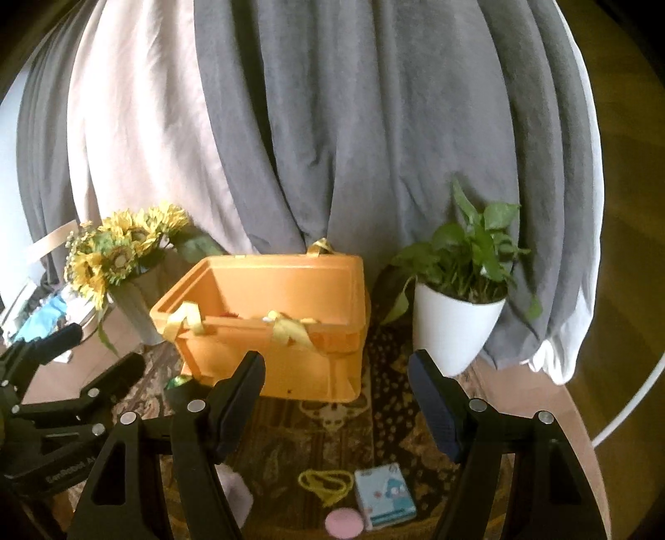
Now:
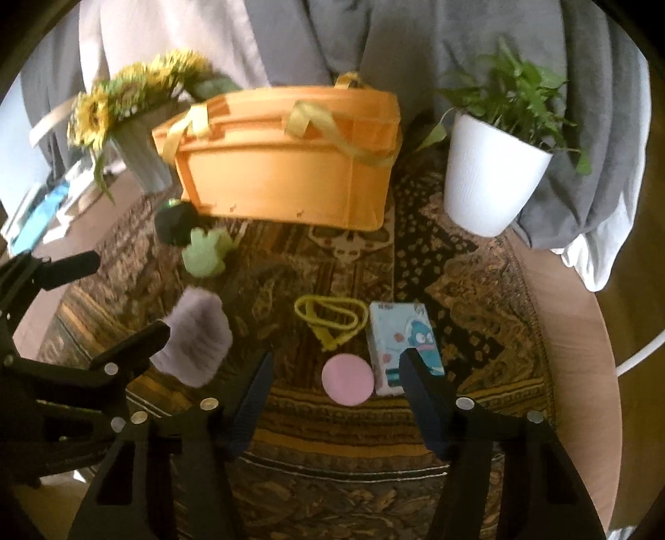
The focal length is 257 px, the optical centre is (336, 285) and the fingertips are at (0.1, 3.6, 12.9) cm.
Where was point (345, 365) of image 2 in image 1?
[341, 516]
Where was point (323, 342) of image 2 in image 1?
[322, 500]
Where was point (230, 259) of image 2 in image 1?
[237, 432]
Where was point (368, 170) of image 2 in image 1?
[342, 361]
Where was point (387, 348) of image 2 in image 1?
[369, 503]
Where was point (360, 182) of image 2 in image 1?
[336, 369]
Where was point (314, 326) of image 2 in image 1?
[314, 490]
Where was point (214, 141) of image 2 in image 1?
[209, 335]
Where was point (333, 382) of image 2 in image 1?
[333, 528]
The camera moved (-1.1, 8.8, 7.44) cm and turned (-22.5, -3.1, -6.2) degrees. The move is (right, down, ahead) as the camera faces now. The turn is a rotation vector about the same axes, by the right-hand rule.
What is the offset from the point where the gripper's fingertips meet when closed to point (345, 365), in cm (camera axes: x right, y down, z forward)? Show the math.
Match in image 1: (341, 516)
Lens distortion: too large to triangulate
Depth by eye ≈ 17.5 cm
Right of the camera ≈ 0.7 cm
Down from the camera ≈ 5.6 cm
Offset = (right, down, depth) - fingertips = (0.7, 5.6, 17.5) - (0.1, 3.6, 12.9) = (0.6, 2.0, 4.6) cm
Between the fingers? no
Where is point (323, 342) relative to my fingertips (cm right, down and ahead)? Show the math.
Match in image 1: (322, 500)
Lens distortion: too large to triangulate
Depth by eye ≈ 21.2 cm
Right of the camera = (x - centre x) * depth / focal length = (323 - 336) * 21.2 / 257 = -1.1 cm
Down from the camera = (y - centre y) * depth / focal length = (342 - 285) * 21.2 / 257 = 4.7 cm
Offset = (right, down, depth) - fingertips = (-1.1, 4.7, 21.2) - (0.1, 3.6, 12.9) = (-1.2, 1.1, 8.3) cm
Between the fingers? no
